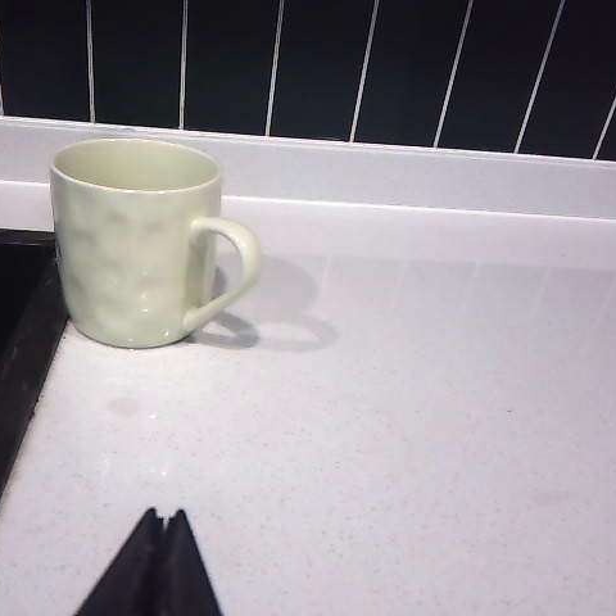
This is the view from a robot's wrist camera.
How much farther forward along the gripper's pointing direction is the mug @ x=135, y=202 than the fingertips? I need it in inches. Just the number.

7.5

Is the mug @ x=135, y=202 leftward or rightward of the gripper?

left

